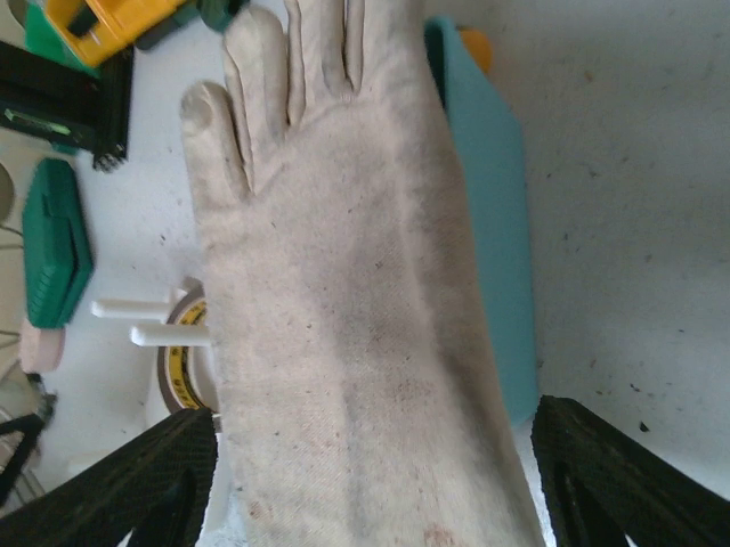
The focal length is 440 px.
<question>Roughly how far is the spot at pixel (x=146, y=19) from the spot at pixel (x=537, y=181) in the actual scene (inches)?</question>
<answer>17.1 in</answer>
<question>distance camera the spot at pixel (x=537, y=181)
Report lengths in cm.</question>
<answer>18.8 cm</answer>
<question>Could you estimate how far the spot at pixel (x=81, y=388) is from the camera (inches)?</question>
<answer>20.8 in</answer>
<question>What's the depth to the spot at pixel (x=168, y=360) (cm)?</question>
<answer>31.0 cm</answer>
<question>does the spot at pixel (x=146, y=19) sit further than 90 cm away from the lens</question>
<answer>No</answer>
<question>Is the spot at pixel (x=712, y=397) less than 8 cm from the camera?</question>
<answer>No</answer>
